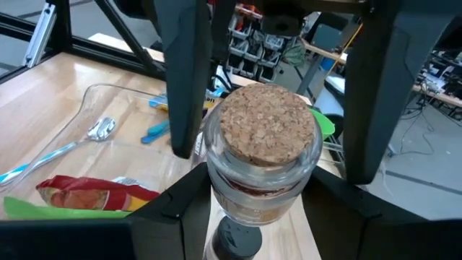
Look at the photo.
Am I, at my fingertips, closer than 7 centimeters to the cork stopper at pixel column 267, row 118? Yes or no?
Yes
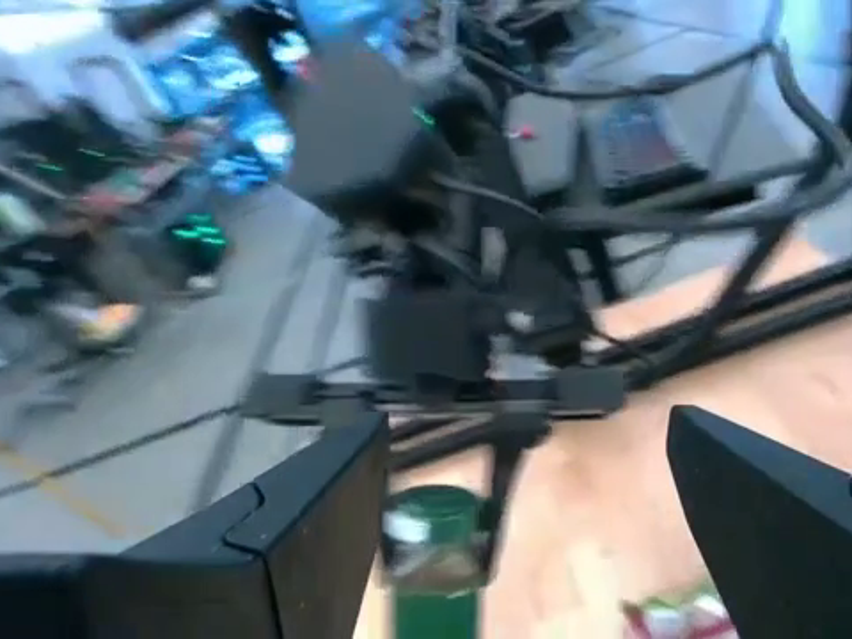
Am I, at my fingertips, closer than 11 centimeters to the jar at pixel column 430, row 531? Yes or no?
No
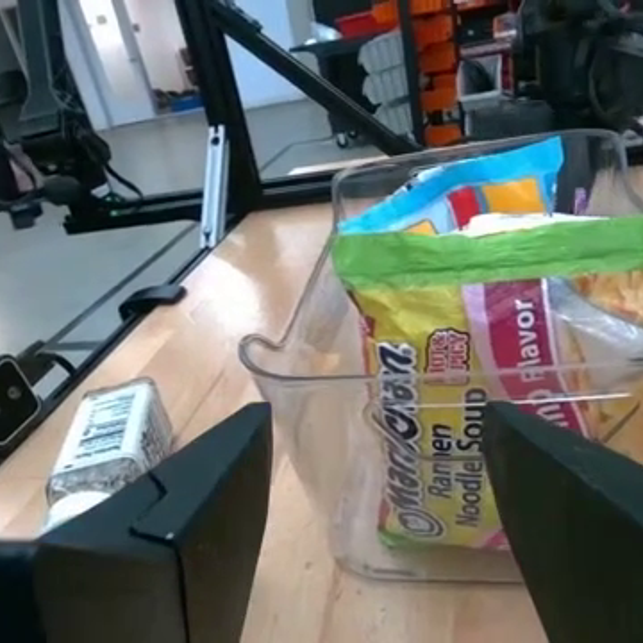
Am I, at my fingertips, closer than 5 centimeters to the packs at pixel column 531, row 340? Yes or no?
No
